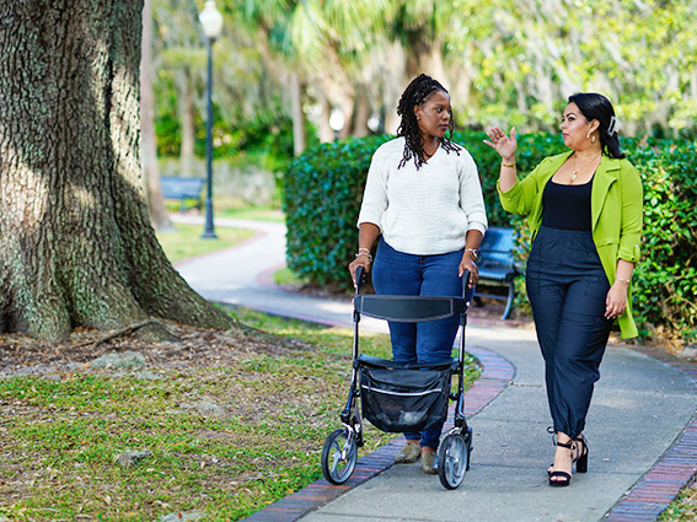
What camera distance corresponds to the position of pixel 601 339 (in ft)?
16.0

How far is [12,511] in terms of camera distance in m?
4.23

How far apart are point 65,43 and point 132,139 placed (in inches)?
36.3

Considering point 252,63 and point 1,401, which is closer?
point 1,401

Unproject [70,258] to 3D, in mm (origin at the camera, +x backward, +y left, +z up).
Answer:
(-7319, 1970, 17)

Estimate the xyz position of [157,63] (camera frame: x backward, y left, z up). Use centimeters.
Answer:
(-3162, 583, 606)

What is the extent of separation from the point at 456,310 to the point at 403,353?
49cm

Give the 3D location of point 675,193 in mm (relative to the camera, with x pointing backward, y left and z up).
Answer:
(-8477, -2672, 553)

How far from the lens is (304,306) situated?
11.4 m

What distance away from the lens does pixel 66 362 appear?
6816 mm

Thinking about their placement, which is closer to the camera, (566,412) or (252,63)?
(566,412)

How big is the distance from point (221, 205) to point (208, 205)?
11.8 m

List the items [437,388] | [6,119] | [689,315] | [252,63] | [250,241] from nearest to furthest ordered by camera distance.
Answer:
[437,388] → [6,119] → [689,315] → [250,241] → [252,63]

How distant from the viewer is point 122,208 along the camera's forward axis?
774cm

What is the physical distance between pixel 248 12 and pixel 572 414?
2103cm

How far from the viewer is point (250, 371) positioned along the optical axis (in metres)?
6.90

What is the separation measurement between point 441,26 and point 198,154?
1745 centimetres

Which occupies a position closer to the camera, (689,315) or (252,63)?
(689,315)

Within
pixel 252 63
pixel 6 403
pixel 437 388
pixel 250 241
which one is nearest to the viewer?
pixel 437 388

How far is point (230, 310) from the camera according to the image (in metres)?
10.9

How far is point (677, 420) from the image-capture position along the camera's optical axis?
6.01m

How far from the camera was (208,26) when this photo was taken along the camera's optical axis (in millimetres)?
19992

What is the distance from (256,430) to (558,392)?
1.70 m
